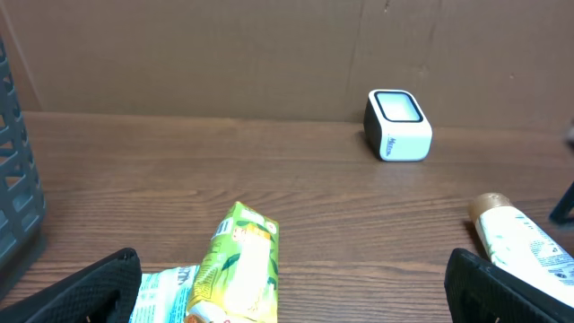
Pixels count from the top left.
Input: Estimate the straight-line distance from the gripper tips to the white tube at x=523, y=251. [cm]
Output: 30.6
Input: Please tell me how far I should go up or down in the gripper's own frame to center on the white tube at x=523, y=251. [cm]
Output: down by 13.3
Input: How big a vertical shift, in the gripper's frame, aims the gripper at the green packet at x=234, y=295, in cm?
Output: down by 11.7
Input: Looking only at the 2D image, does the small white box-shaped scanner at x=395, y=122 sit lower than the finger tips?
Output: no
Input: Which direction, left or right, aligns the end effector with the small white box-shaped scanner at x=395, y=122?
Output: right
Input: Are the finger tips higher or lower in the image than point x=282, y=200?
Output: lower
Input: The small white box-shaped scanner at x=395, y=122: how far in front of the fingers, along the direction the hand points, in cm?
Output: 39.3
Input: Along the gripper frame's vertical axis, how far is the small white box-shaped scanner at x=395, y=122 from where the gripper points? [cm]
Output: down by 8.1
